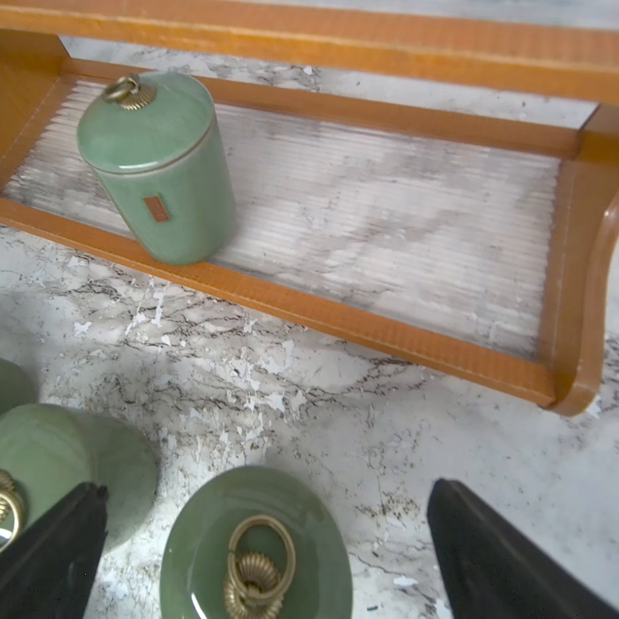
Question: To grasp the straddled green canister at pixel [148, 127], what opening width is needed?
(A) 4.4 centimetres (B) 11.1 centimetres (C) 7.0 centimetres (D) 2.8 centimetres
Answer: C

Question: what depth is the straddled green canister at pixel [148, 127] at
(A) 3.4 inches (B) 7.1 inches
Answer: B

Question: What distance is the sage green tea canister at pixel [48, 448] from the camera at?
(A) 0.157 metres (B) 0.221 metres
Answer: A

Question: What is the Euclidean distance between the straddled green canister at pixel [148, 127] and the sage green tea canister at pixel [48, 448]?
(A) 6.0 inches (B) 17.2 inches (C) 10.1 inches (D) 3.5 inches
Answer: A

